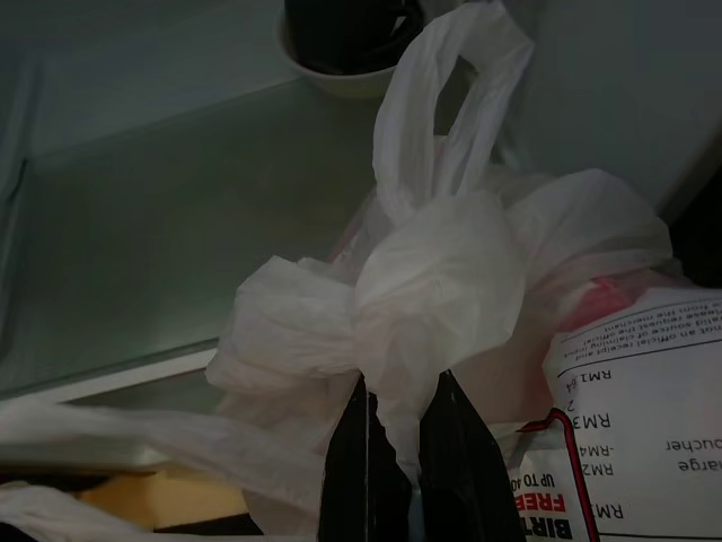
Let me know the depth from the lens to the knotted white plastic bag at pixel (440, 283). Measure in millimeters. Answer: 86 millimeters
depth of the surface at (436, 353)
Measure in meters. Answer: 0.082 meters
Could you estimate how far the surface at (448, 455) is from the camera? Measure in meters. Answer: 0.072 meters
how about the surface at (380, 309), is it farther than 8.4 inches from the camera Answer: No
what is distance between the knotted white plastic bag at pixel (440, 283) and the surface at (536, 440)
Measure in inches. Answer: 3.0 inches
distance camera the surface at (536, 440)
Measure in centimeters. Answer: 13.3 centimeters
